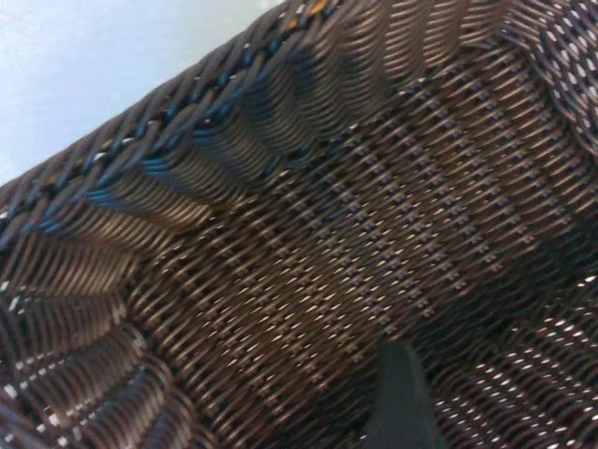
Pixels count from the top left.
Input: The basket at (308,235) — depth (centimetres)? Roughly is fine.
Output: 31 centimeters
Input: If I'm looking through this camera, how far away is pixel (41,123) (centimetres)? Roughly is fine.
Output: 30 centimeters
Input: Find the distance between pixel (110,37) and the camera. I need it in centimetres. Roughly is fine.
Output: 30 centimeters
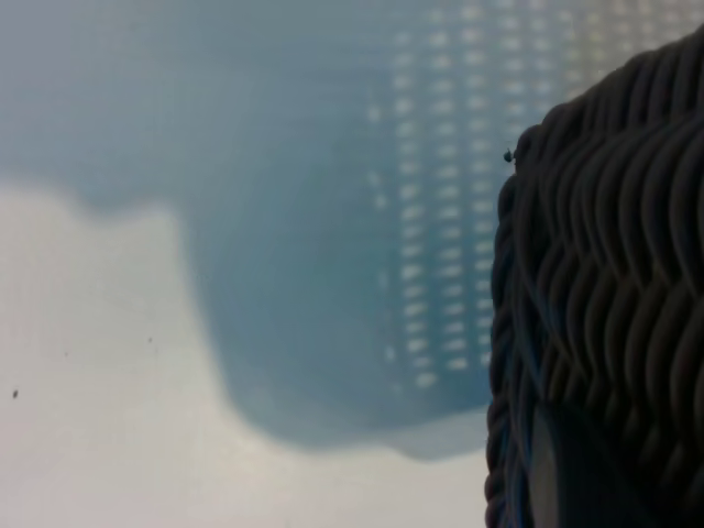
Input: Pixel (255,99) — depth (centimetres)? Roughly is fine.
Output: 22 centimeters
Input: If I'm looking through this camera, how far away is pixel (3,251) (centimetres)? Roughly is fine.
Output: 20 centimeters
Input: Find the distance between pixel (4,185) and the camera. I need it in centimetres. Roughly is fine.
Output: 20 centimeters
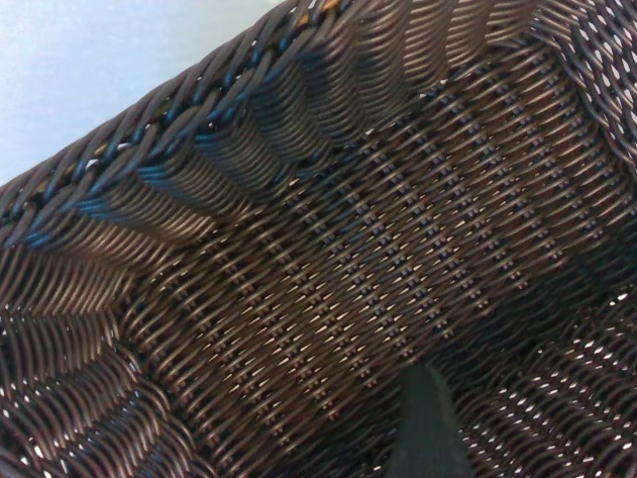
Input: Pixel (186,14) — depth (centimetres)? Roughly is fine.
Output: 30 centimeters
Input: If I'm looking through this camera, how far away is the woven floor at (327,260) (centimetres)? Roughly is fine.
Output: 30 centimeters
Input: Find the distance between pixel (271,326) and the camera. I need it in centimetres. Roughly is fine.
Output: 31 centimeters
